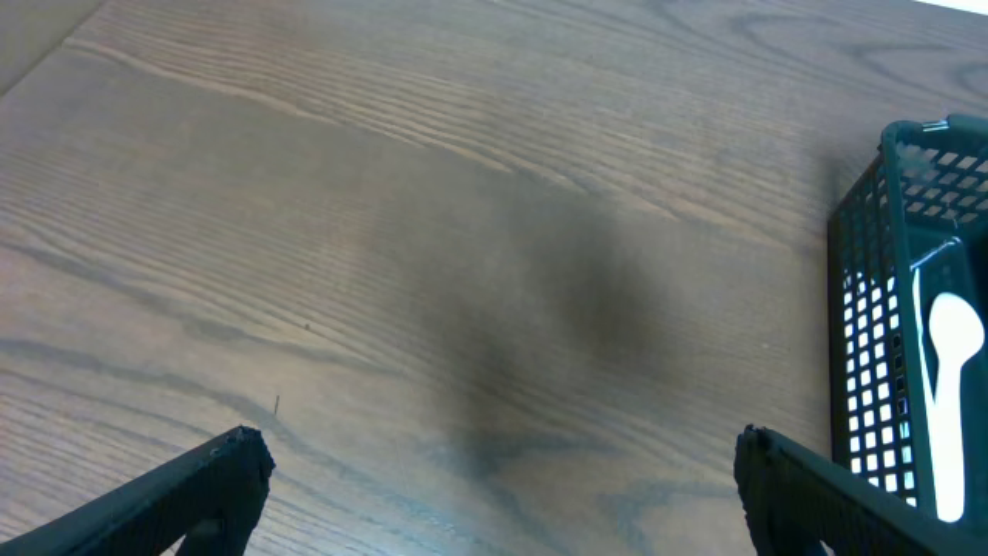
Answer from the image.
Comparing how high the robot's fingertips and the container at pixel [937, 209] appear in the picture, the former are lower.
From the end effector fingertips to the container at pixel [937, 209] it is 43.1 cm.
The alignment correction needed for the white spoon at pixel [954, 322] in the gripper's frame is 32.0 cm to the right and 10.8 cm down.
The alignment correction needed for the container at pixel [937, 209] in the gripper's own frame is 32.4 cm to the right and 4.2 cm down.
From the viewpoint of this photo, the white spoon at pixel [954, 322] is 34.7 cm away.
